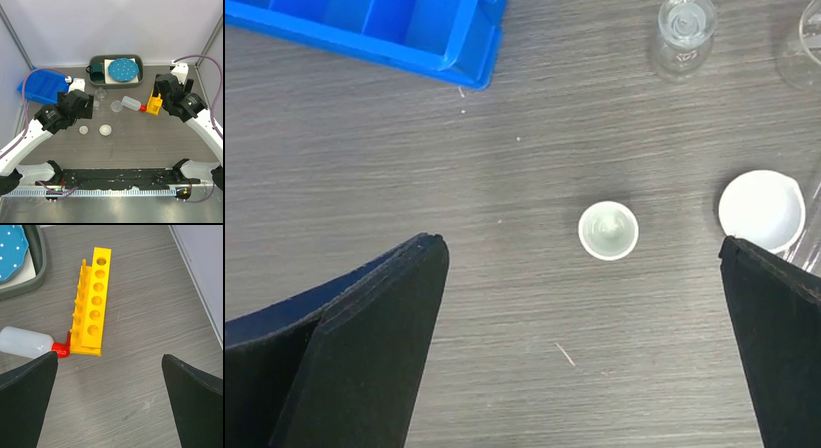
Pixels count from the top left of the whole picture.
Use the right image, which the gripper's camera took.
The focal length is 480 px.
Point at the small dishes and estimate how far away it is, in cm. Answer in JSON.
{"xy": [606, 231], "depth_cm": 38.4}
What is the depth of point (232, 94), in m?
0.444
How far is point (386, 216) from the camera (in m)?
0.423
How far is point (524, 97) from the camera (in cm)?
41.5
